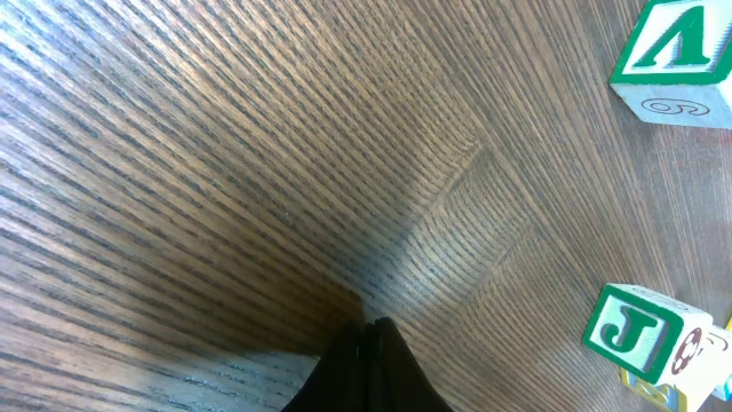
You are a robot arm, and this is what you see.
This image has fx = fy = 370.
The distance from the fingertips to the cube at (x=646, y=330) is 5 in.
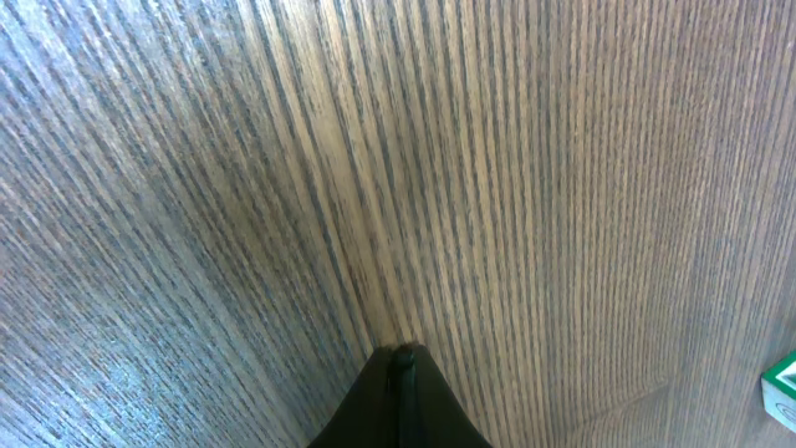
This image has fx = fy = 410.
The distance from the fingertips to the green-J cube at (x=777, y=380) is 7 in.
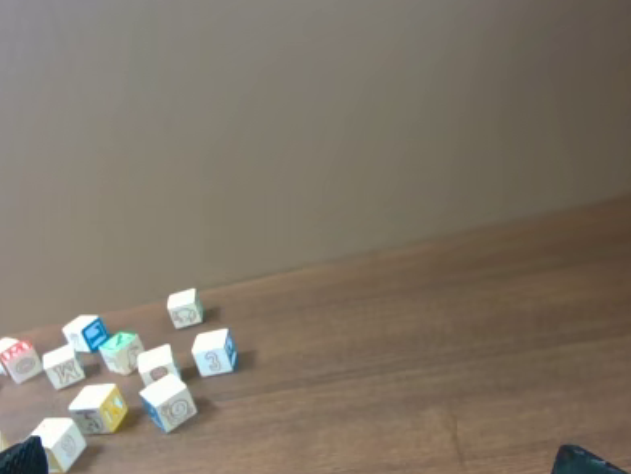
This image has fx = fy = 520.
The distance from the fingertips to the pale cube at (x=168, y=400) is 13 in.
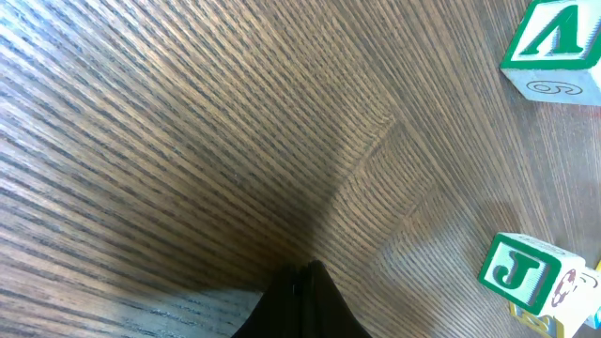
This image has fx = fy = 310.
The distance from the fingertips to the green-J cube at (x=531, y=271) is 5 in.
